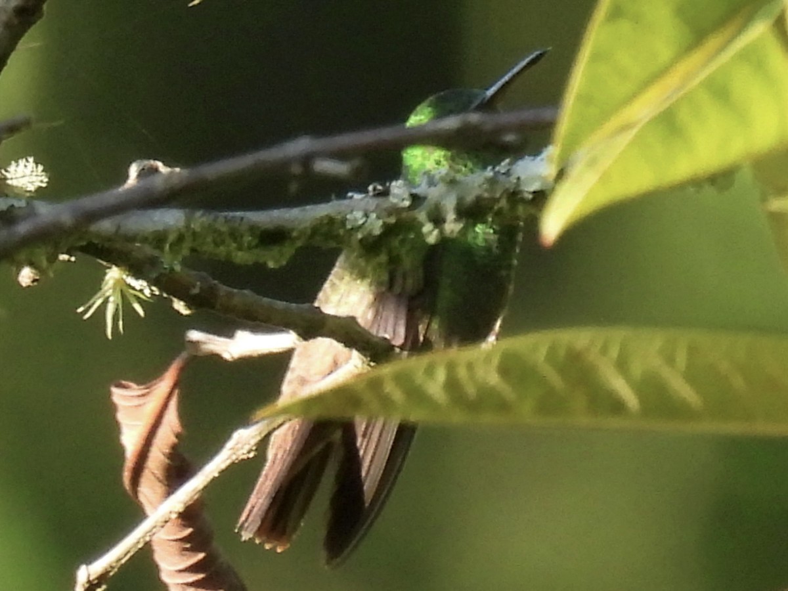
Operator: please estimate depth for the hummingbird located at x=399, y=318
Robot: about 24.1 centimetres
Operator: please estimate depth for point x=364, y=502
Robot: about 23.9 centimetres
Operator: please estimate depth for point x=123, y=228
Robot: about 17.3 centimetres
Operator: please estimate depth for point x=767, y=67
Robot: about 11.6 centimetres
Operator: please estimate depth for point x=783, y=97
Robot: about 11.6 centimetres
